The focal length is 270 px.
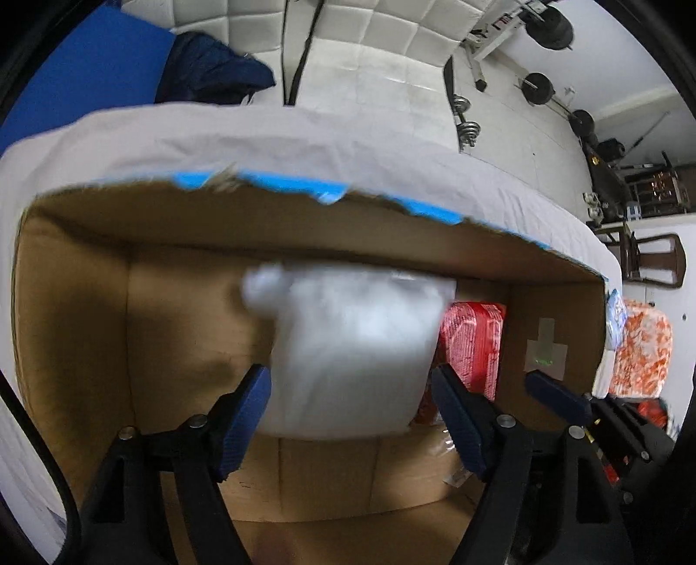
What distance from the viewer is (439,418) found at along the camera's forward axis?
0.579 ft

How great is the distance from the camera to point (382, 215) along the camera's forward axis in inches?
3.21

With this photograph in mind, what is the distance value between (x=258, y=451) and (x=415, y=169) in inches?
10.08

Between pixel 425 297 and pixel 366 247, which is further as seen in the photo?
pixel 425 297

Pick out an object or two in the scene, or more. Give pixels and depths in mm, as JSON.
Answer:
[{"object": "red snack packet", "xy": [474, 343], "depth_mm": 178}, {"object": "open cardboard box", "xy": [305, 226], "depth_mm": 101}, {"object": "white zip bag", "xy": [348, 339], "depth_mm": 130}]

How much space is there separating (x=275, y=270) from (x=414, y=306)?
0.268ft

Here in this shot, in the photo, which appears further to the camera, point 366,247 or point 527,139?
point 527,139

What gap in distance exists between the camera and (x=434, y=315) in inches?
6.10

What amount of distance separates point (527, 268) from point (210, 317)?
207 millimetres

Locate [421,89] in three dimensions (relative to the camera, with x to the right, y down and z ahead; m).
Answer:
(0.198, -0.565, 0.556)

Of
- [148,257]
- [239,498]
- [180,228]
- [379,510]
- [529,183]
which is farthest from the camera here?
[529,183]

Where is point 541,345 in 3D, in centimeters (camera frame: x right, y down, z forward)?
(16.6, 4.4, 18.5)

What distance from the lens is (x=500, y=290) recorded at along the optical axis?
0.222 m

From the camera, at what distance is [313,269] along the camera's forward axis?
147 mm

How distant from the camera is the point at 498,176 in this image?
22.6 cm

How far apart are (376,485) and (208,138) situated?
32.5 centimetres

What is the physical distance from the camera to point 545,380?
132mm

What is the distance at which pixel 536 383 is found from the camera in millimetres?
138
